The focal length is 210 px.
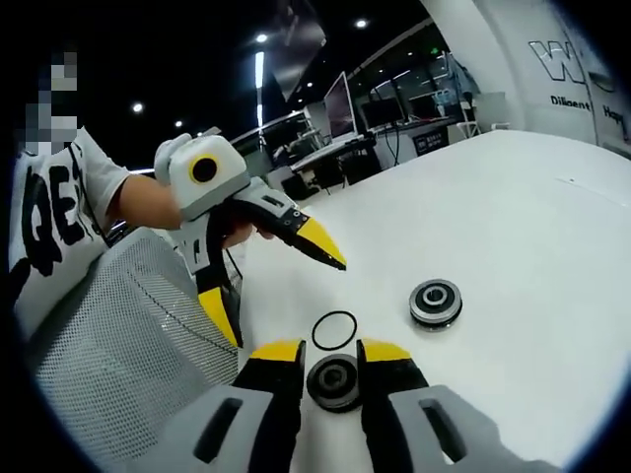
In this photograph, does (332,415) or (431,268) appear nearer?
(332,415)

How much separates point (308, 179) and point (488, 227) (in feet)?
11.747

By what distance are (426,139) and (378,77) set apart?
2.813 meters

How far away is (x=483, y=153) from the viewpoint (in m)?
0.426

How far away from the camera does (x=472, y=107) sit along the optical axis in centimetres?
146.4

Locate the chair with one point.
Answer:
(108,325)

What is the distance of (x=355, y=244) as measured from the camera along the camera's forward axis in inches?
11.53

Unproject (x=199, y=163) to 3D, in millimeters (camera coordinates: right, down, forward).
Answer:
(-104, -66, 143)

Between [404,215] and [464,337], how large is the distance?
225 millimetres

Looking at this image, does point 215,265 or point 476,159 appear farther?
point 476,159

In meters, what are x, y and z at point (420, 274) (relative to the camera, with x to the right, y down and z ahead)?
(0.096, 0.032, 0.192)

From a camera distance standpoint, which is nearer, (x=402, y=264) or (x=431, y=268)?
(x=431, y=268)

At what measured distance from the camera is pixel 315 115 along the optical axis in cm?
429.9

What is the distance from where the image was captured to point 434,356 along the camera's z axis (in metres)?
0.117

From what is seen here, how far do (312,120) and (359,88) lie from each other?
1.380m

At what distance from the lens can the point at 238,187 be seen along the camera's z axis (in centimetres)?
18.6

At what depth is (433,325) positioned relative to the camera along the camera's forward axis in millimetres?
130

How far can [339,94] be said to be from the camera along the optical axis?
626mm
